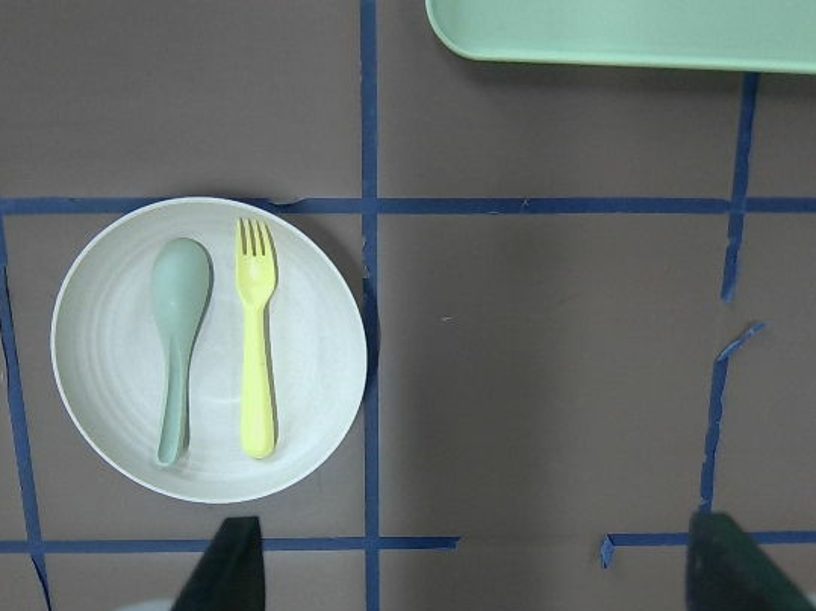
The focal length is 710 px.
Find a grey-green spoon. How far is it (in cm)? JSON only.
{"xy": [183, 265], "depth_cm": 44.8}
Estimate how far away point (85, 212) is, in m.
0.451
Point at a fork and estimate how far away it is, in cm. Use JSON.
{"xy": [253, 238], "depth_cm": 44.6}
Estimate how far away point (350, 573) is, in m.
0.515
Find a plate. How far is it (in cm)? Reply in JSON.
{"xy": [105, 347], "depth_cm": 46.5}
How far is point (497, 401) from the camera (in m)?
0.487
